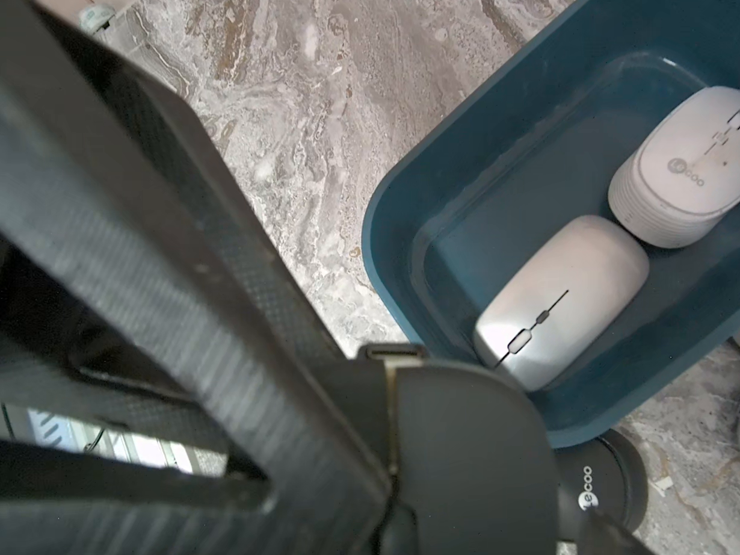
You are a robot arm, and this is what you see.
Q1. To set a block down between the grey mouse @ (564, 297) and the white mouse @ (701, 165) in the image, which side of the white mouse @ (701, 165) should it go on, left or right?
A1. left

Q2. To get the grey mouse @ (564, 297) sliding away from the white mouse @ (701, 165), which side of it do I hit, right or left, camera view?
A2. right

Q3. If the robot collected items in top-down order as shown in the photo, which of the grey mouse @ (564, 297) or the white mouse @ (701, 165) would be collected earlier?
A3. the white mouse

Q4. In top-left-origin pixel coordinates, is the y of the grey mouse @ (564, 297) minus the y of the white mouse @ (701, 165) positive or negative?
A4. positive

